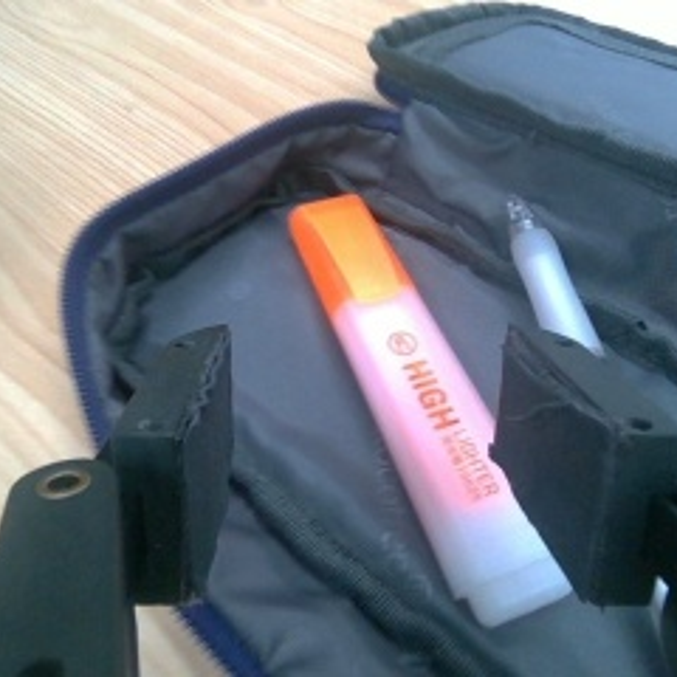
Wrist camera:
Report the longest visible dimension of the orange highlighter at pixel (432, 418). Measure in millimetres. About 119 mm
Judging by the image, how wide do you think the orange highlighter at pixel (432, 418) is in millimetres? About 23 mm
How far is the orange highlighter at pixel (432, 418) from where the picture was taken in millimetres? About 140 mm
